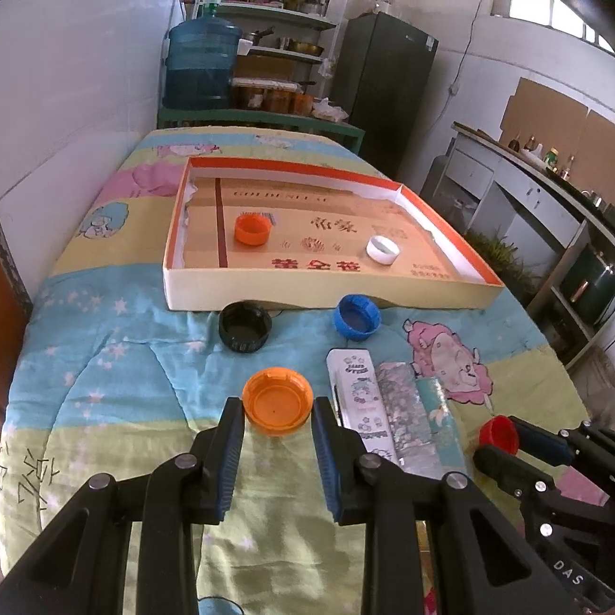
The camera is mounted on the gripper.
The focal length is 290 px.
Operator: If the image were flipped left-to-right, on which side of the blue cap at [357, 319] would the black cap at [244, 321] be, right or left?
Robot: right
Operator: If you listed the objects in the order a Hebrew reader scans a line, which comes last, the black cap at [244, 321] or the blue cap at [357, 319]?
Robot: the black cap
